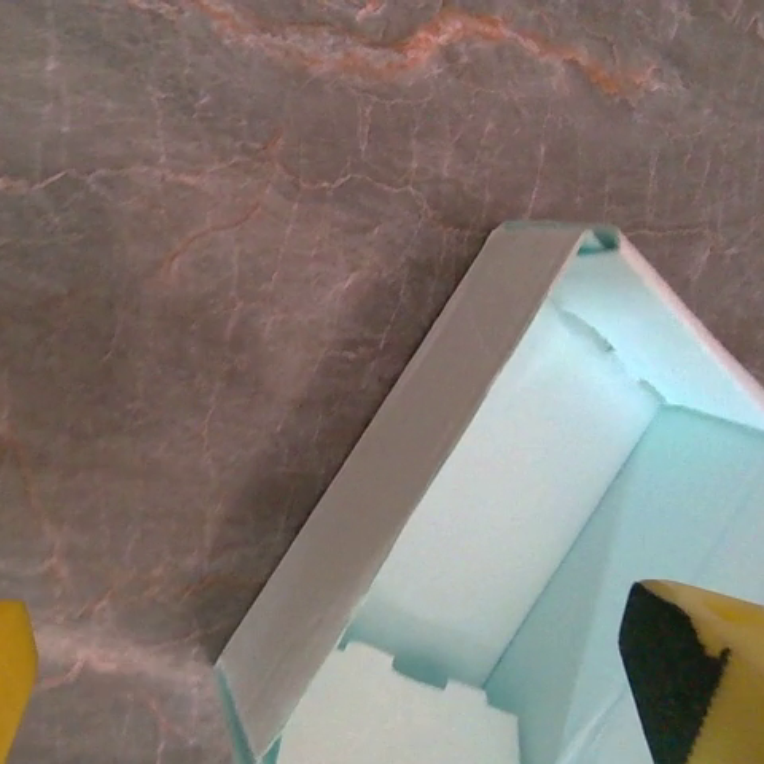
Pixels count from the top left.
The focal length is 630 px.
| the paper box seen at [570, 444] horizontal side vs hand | right |
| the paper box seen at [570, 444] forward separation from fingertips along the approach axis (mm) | 112 |
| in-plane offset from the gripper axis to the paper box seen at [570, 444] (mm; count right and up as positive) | (82, -38) |
